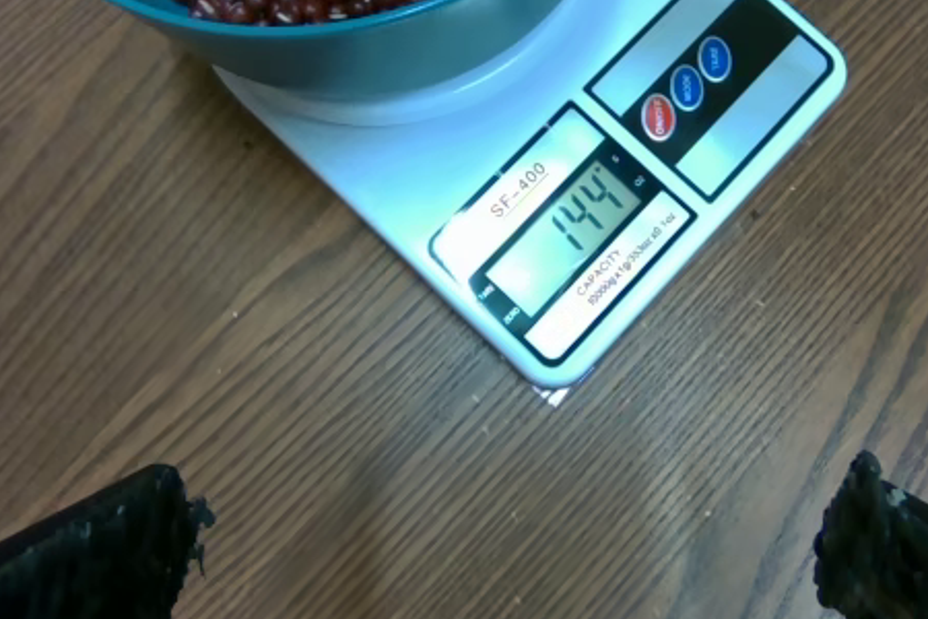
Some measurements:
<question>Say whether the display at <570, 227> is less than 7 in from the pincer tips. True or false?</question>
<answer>true</answer>
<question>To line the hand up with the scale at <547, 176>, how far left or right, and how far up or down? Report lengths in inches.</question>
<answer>right: 0.4 in and up: 0.2 in</answer>
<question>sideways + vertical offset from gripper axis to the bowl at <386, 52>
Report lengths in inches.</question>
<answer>left: 1.2 in and up: 1.9 in</answer>
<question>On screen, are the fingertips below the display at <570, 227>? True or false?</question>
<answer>true</answer>
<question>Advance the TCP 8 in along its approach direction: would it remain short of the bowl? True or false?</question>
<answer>false</answer>
